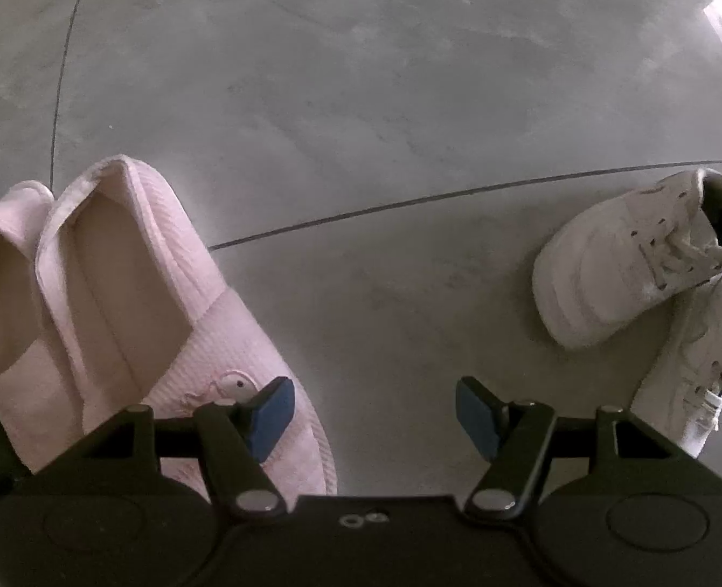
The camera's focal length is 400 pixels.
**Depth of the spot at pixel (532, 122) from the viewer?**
The spot at pixel (532, 122) sits about 8.4 in away.

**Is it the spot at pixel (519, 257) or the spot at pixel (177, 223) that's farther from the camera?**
the spot at pixel (519, 257)

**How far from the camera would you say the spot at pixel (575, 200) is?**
The depth is 8.3 in.

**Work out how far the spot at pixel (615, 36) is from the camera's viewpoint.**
Maybe 8.4 in.

